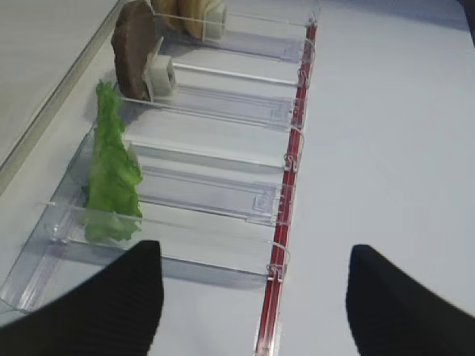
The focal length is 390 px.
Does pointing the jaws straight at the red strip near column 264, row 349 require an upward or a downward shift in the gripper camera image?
Should be down.

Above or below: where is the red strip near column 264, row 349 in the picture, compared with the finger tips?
The red strip near column 264, row 349 appears below the finger tips in the picture.

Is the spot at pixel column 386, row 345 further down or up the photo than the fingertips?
The spot at pixel column 386, row 345 is further down in the photo.

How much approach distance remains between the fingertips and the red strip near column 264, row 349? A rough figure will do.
4 inches from the fingertips.

